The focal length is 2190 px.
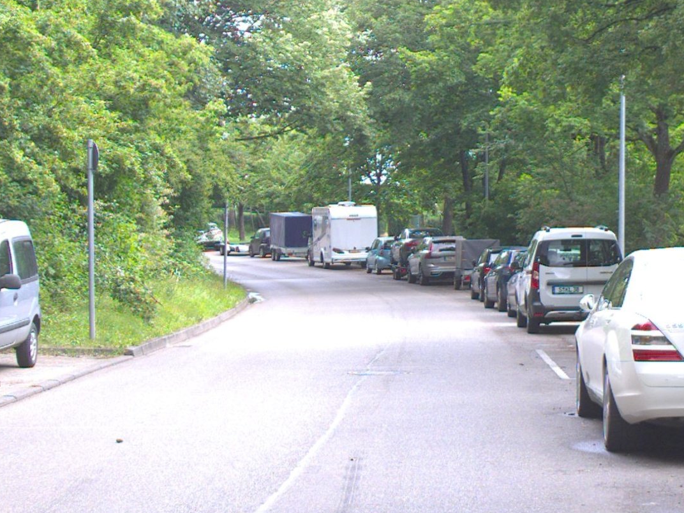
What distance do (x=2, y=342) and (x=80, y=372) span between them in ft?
4.92

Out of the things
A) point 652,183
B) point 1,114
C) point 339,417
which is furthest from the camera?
point 652,183

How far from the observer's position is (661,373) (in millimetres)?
15118

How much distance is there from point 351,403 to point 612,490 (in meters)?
7.27

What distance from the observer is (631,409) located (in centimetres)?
1586

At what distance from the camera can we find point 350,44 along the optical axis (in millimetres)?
65665

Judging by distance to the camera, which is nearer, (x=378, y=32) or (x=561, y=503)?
(x=561, y=503)

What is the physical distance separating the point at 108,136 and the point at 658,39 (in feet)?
27.7

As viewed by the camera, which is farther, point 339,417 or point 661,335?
point 339,417

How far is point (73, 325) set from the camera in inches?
1241

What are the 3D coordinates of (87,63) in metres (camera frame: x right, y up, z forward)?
(-3.87, 2.91, 33.20)

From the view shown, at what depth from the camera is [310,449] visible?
642 inches

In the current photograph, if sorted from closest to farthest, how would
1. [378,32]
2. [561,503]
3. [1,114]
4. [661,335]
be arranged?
[561,503] → [661,335] → [1,114] → [378,32]

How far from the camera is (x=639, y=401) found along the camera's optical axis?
15591 mm

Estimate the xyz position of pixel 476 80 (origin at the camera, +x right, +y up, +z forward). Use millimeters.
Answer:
(4179, 5433, 68183)

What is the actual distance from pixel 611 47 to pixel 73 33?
8158 millimetres

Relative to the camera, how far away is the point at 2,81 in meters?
31.0

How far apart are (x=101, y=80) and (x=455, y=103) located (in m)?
35.6

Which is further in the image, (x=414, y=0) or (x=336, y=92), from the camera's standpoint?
(x=414, y=0)

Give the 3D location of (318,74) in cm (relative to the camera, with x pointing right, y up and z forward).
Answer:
(-69, 534, 6486)

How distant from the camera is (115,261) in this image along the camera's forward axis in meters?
35.7

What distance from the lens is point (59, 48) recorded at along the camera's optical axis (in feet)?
105

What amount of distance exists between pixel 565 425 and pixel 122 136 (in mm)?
16409
